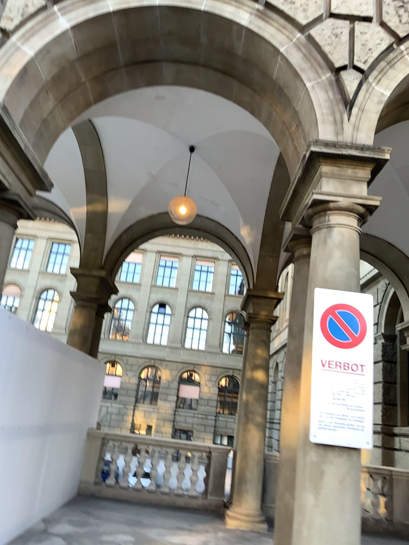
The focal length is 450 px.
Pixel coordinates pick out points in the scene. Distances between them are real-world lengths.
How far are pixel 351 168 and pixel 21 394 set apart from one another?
3.66 metres

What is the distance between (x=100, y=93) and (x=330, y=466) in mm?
4159

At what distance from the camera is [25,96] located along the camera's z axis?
12.8 ft

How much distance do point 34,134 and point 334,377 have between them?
3.49 m

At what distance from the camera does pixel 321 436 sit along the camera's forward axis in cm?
287

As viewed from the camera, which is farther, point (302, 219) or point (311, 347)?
point (302, 219)

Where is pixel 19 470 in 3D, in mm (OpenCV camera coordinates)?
(-1791, 1979, 4398)

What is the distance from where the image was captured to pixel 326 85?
12.1 ft

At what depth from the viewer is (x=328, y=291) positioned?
3.16 metres

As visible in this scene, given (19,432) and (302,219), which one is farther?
(19,432)

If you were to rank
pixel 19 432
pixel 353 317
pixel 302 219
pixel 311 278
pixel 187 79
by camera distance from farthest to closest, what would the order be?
pixel 187 79 > pixel 19 432 > pixel 302 219 > pixel 311 278 > pixel 353 317

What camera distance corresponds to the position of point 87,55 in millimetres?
4309

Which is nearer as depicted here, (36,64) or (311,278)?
(311,278)

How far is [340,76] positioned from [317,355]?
2274 mm

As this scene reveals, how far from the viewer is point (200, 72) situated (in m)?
4.72

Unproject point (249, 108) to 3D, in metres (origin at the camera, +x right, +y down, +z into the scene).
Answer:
(0.48, -1.68, 4.81)

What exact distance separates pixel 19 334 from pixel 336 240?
3012mm

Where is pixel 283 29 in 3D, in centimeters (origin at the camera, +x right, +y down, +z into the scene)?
(67, -201, 383)

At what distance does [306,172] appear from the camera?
12.5ft

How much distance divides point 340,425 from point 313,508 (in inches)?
20.6

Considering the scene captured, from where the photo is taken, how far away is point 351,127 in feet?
11.7

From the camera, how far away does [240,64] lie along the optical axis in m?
4.37

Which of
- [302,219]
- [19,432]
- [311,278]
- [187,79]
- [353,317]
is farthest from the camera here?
[187,79]
